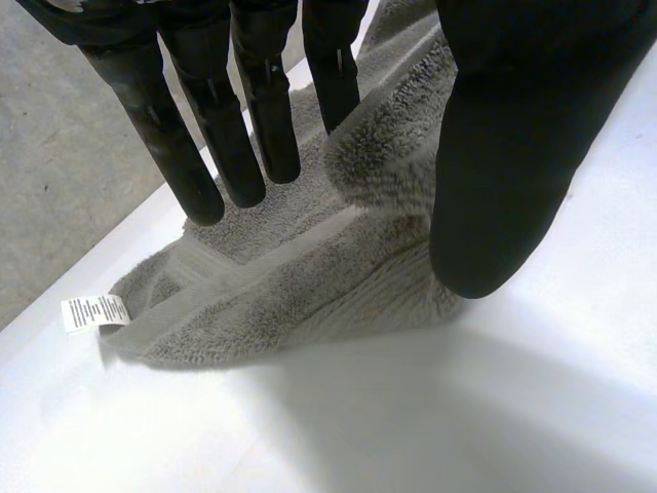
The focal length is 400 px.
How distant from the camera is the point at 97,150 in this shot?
0.58 m

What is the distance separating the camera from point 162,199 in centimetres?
59.6

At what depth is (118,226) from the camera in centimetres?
60.4

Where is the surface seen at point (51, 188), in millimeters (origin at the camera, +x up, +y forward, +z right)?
(86, 559, -389)

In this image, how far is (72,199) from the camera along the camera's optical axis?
57.6cm

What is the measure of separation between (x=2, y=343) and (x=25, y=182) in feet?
0.70

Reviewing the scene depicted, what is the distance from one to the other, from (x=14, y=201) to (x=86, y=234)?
9.5 centimetres

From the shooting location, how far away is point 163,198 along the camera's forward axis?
0.60 meters

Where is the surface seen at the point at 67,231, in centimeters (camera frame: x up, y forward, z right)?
(2.7, 57.9, -38.0)

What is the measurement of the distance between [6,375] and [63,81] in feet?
1.27

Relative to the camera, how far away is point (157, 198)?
0.61 metres

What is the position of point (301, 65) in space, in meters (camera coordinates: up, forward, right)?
(0.337, 0.733, -0.051)

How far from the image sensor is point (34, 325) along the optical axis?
475 millimetres

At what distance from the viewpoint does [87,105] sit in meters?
0.57

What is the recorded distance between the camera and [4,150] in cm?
52.3
